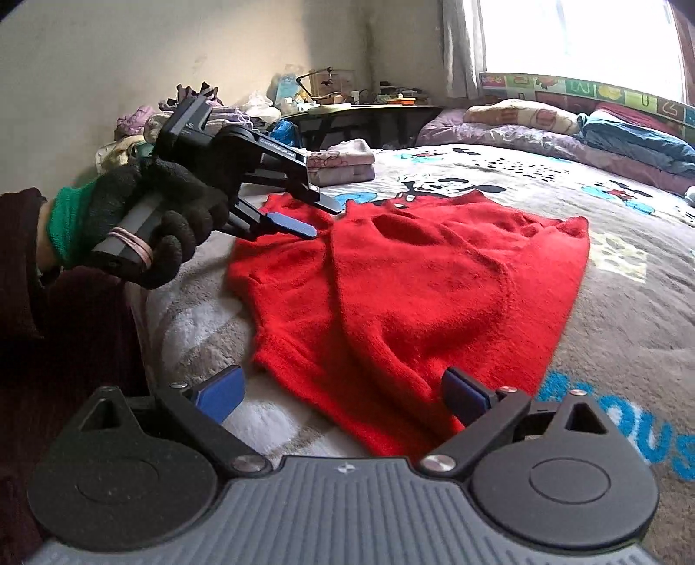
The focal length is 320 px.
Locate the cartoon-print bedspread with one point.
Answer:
(630, 208)

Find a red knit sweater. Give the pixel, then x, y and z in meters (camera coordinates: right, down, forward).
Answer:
(412, 295), at (0.045, 0.001, 0.214)

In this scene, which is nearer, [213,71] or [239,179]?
[239,179]

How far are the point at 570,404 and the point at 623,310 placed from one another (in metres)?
0.195

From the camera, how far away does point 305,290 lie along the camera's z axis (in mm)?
256

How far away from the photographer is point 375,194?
0.499m

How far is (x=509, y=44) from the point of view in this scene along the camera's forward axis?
1241 mm

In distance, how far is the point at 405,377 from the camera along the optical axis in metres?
0.151

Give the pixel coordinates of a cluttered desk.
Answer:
[347, 108]

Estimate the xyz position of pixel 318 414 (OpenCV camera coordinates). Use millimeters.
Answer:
(-14, 63, 163)

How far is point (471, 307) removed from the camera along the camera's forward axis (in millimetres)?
192

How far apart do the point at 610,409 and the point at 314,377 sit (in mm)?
171

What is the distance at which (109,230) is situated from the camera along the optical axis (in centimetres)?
18.8

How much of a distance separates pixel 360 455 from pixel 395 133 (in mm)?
2228

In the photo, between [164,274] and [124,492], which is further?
[164,274]

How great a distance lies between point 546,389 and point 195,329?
0.246 metres

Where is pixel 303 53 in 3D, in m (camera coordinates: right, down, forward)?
(-0.267, -1.552, 1.658)

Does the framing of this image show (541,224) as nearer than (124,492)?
No

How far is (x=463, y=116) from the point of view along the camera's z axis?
4.650 ft

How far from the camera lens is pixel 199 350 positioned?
21.6cm
